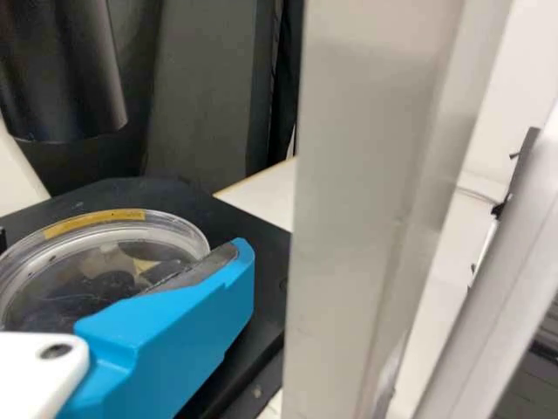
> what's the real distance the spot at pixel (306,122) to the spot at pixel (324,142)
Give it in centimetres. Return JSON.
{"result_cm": 0.4}
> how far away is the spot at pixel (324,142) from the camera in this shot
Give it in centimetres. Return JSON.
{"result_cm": 6.0}
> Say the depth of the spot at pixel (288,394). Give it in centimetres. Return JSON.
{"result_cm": 10.6}
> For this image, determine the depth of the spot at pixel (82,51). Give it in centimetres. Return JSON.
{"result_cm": 13.3}
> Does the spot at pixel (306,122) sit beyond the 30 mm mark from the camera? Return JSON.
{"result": true}
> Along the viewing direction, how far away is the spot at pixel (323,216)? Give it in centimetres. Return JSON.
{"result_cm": 6.7}
